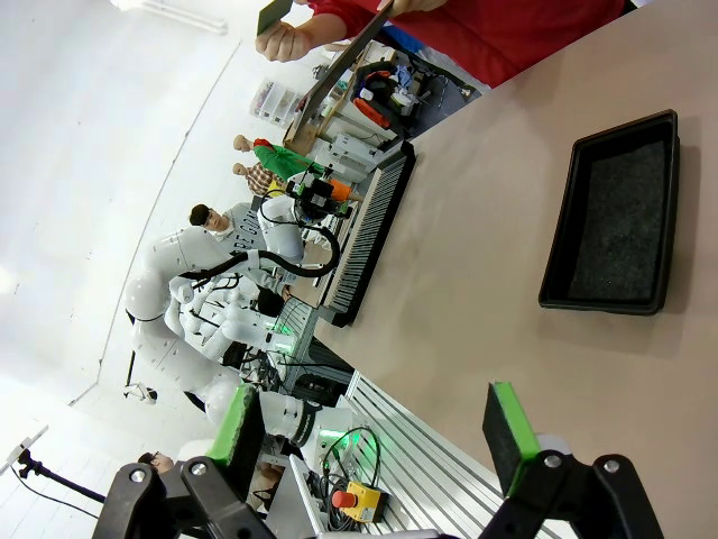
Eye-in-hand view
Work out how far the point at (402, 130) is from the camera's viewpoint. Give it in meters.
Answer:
4.47 m, roughly.
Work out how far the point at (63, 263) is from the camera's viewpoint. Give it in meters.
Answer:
4.37 m, roughly.
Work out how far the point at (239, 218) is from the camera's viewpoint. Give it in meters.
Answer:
2.96 m, roughly.
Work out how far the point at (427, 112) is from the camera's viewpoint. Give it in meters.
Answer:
4.18 m, roughly.
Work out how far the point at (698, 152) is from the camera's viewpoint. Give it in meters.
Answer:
0.25 m, roughly.
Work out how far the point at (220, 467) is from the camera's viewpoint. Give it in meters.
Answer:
0.10 m, roughly.
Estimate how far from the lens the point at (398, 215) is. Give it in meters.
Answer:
About 0.93 m from the camera.
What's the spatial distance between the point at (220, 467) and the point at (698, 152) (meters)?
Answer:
Somewhere around 0.41 m.
